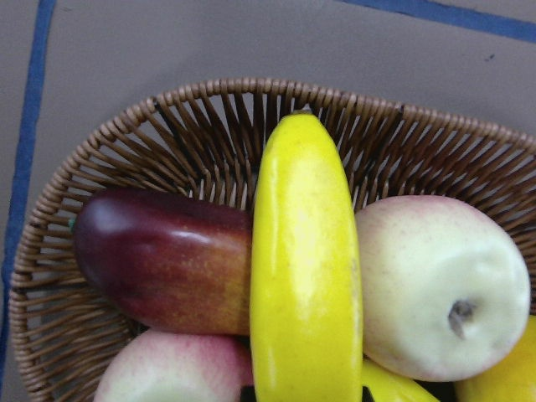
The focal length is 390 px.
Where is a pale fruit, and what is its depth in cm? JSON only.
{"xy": [445, 275], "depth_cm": 14.4}
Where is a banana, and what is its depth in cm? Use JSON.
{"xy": [306, 317], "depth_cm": 12.8}
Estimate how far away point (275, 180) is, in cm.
14.4
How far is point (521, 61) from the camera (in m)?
0.21
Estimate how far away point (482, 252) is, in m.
0.15
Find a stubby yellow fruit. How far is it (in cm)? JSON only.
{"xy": [508, 381], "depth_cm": 15.2}
